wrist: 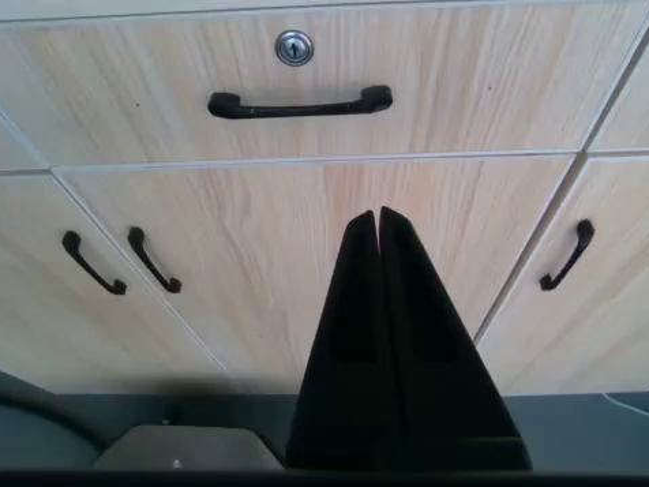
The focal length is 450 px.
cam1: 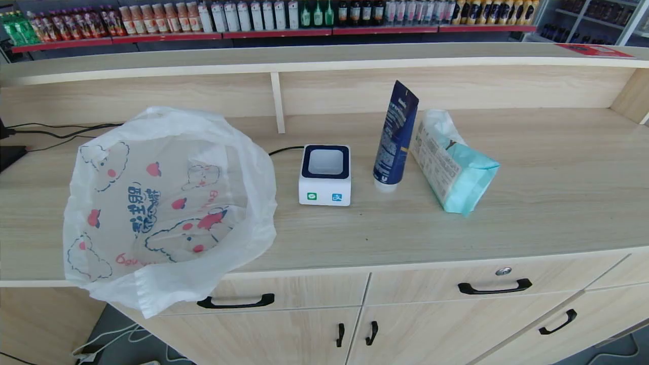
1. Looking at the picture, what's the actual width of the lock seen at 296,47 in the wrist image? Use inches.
1.0 inches
